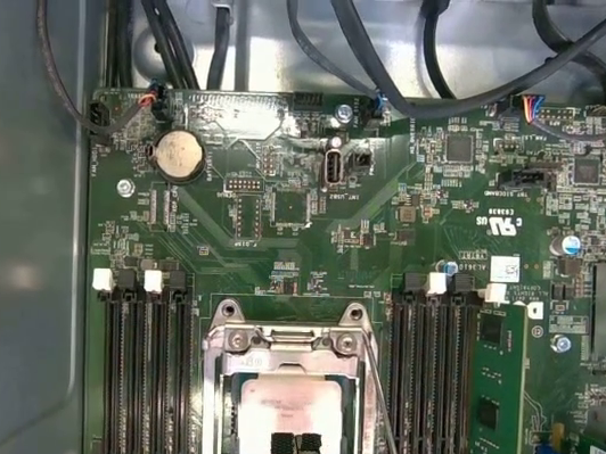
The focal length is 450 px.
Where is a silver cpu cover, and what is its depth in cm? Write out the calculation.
Location: (301, 378)
Edges: (202, 394), (376, 397)
Size in pixels = √((376 - 202)² + (397 - 394)²) = 174 px
True size ≈ 7.6 cm
Depth = focal length · true size / size in pixels = 450 · 7.6 / 174 = 19.7 cm
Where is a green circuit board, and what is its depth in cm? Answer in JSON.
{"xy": [473, 192], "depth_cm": 19.9}
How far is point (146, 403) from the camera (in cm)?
19.6
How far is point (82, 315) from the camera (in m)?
0.19
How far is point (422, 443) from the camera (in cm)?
19.8
